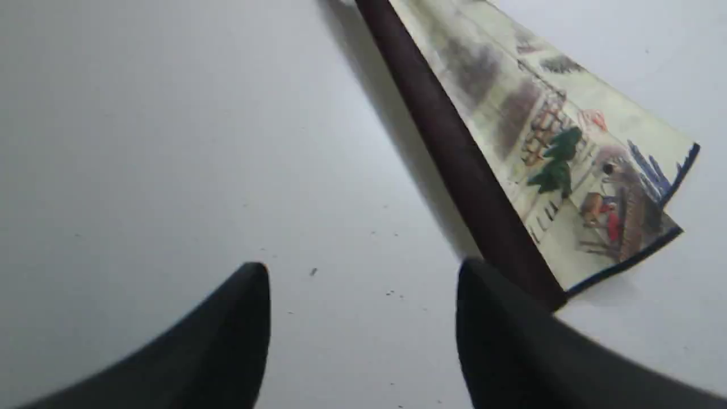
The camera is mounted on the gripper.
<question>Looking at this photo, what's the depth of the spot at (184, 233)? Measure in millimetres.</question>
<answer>238 millimetres, roughly.</answer>
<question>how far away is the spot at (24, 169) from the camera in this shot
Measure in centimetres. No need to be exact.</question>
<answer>Around 23 centimetres.</answer>
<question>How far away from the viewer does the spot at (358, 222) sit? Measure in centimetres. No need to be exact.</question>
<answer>Around 25 centimetres.</answer>
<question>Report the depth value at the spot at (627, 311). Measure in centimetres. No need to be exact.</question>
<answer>About 26 centimetres.</answer>
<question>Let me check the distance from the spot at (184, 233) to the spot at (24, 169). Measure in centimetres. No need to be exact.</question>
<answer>Straight line: 8 centimetres.</answer>
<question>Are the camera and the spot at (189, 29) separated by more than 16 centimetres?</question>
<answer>yep</answer>
